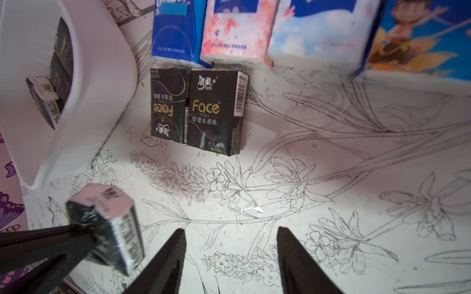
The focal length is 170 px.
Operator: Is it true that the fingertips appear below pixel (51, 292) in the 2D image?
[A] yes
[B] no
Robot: B
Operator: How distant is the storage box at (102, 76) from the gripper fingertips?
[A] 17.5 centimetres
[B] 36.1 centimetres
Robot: A
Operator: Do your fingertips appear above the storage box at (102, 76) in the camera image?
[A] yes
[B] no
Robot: B
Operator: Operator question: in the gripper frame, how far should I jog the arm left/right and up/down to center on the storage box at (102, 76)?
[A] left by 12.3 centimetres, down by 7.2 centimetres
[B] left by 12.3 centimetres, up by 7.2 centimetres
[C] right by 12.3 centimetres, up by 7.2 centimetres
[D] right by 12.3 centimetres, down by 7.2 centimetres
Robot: B
